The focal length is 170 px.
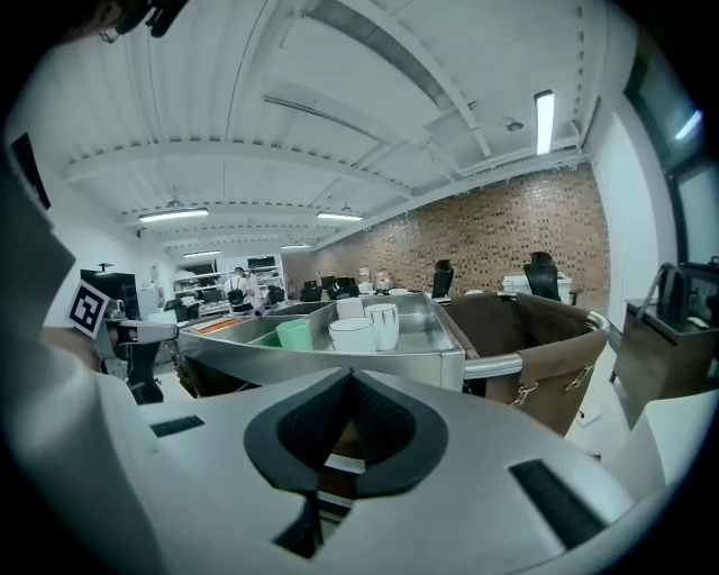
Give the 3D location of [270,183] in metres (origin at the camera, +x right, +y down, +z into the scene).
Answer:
(-1.402, -1.693, 2.407)

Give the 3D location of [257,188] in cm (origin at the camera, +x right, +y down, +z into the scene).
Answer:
(-164.7, -165.8, 243.3)

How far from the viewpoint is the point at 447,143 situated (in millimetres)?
1739

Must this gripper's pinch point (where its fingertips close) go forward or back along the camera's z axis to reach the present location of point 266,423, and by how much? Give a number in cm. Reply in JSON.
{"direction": "back", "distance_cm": 5.4}

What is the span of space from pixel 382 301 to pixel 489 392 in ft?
1.592

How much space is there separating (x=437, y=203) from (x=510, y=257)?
1.722 metres

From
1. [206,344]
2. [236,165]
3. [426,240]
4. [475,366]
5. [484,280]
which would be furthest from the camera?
[426,240]

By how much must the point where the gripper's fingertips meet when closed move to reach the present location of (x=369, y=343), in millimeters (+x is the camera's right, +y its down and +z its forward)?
(31, 42, 164)

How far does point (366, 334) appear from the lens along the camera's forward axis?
0.268 meters

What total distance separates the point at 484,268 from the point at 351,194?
2992 millimetres

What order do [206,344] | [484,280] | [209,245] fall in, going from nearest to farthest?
[206,344] → [484,280] → [209,245]

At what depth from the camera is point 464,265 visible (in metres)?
2.876

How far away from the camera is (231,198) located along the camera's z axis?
2488 millimetres

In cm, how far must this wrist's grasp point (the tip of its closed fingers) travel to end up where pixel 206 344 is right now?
42.0

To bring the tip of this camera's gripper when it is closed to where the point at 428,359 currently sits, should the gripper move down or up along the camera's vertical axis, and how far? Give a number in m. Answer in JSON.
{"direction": "down", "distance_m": 0.032}

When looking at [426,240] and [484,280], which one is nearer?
[484,280]

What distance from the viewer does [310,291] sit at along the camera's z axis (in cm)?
341.6

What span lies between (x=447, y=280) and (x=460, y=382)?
2398 mm

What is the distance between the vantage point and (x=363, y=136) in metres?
1.726

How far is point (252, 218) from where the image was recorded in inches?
140.86

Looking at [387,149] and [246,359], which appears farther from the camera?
[387,149]

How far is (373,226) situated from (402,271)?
1.478 meters

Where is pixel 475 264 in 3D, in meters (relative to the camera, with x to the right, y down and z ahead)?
(2.216, -0.382, 2.714)

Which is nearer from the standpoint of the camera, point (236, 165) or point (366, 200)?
point (236, 165)

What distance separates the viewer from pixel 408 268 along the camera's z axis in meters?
3.822

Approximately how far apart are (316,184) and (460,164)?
2491 millimetres

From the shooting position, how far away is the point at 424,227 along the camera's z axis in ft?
11.064
